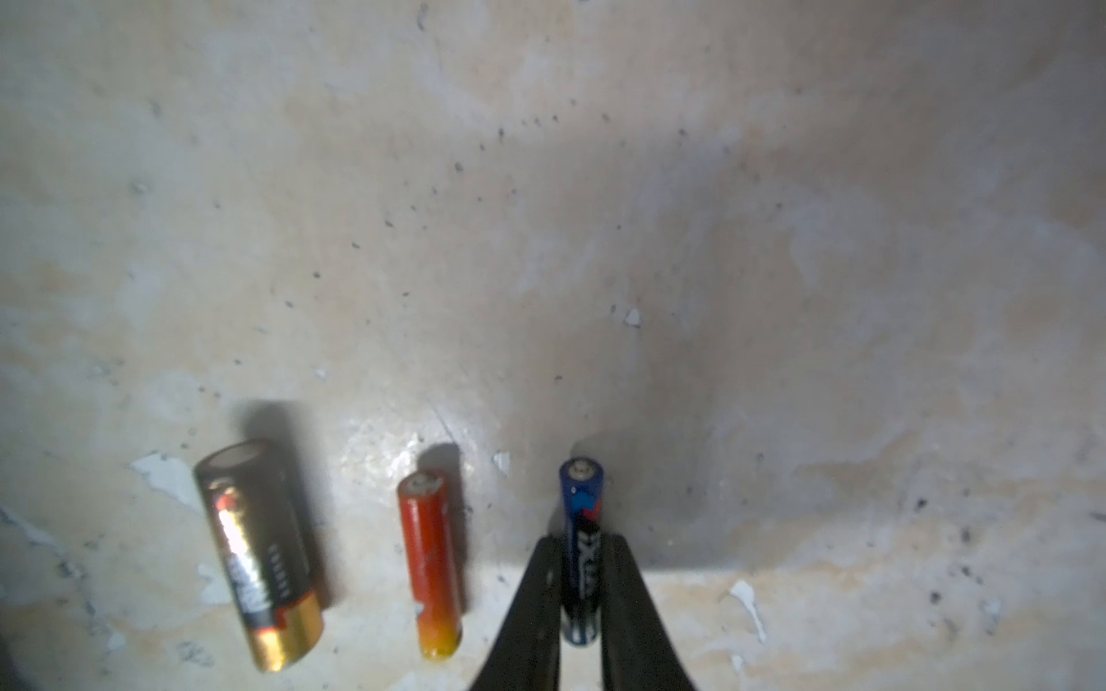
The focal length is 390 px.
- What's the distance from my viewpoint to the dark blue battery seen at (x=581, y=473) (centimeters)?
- 8.5 centimeters
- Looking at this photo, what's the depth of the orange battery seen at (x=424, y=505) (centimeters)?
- 8.2 centimeters
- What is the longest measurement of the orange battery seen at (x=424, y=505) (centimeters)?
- 4.3 centimeters
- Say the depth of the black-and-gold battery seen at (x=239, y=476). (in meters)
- 0.077 meters
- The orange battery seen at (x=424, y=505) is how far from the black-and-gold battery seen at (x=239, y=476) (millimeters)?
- 36 millimeters
